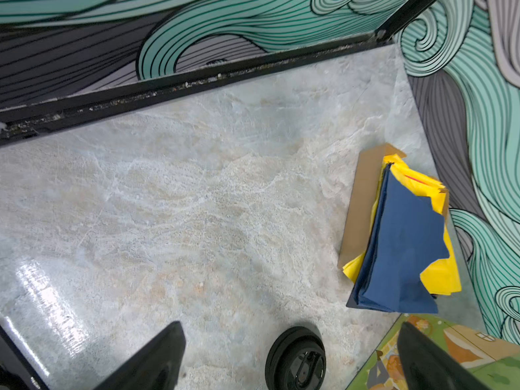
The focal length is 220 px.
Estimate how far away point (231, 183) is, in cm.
29.4
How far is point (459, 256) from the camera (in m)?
0.582
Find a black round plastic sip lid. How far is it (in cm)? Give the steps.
Location: (294, 365)
Opposite edges: (266, 362), (325, 362)
Apparent span = 325 - 266 = 59 px
Actual span: about 8.3 cm
Depth = focal length * actual span / apparent span = 220 * 8.3 / 59 = 30.9 cm
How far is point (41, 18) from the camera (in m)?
0.172
